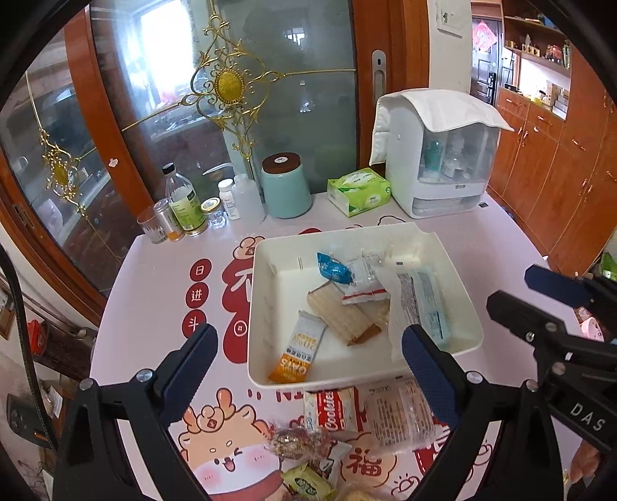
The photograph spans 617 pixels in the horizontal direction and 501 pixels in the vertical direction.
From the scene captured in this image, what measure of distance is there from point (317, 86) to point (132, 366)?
2.332ft

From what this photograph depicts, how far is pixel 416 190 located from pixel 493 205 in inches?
13.38

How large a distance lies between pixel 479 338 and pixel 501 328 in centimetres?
14.9

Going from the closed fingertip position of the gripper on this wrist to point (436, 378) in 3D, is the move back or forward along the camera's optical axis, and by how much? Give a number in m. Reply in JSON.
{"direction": "back", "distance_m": 0.060}

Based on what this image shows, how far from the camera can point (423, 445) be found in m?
0.208

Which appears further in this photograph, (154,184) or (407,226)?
(154,184)

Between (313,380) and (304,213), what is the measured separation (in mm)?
382

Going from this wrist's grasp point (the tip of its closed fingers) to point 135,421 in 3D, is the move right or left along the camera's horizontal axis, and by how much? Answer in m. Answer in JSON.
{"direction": "left", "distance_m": 0.048}

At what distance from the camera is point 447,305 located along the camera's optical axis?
0.329 metres

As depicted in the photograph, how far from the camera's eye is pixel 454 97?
1.025 ft

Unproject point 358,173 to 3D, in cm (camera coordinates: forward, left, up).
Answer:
(52.5, -12.0, 20.7)

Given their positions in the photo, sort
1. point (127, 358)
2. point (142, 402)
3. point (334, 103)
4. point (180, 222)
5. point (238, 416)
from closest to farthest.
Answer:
point (142, 402) → point (238, 416) → point (127, 358) → point (334, 103) → point (180, 222)

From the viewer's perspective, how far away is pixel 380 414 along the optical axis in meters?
0.242

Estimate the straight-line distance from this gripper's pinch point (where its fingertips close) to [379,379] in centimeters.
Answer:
21.4

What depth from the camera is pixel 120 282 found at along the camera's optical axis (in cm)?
48.4

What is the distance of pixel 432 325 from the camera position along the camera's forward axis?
0.299 m

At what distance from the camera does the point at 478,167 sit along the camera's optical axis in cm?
40.8

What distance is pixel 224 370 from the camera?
33.5 cm

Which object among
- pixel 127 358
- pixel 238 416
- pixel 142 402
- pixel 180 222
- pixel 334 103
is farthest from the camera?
pixel 180 222

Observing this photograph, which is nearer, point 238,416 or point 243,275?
point 238,416

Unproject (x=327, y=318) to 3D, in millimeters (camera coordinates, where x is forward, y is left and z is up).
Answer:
(364, -32, -89)

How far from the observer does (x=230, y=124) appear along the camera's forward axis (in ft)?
1.513

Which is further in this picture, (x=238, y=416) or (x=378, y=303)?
(x=378, y=303)

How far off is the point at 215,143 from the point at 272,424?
1.911ft

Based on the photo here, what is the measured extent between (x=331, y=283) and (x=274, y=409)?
22.9 cm

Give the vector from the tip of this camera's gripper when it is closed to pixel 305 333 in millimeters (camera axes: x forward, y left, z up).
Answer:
(215, 3, -73)

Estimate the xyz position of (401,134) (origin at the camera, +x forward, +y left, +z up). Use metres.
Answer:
(0.411, -0.194, 0.261)
